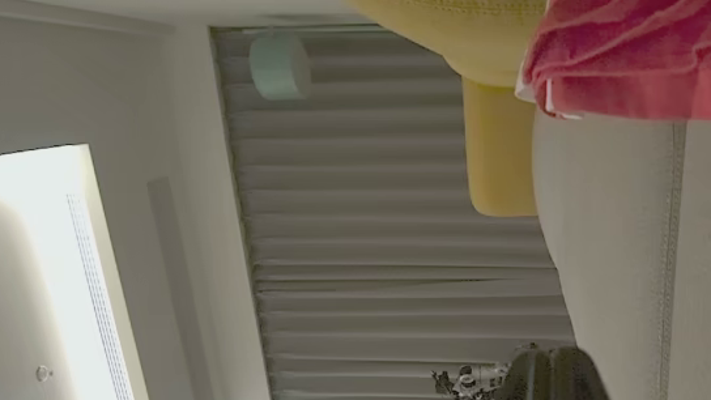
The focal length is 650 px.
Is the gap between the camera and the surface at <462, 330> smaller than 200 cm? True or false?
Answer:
False.
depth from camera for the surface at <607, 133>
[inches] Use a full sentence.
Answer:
Along the camera's viewing axis, the surface at <607, 133> is 32.3 in out.
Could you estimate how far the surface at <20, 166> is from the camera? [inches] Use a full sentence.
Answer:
Along the camera's viewing axis, the surface at <20, 166> is 118.8 in out.
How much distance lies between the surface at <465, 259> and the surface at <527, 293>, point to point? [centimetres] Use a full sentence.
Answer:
The direct distance between the surface at <465, 259> and the surface at <527, 293> works out to 44.0 cm.
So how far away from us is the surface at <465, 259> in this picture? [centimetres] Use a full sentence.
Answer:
From the viewpoint of this photo, the surface at <465, 259> is 398.6 cm away.
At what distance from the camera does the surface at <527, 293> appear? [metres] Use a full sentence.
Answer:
The camera sees the surface at <527, 293> at a depth of 3.914 m.
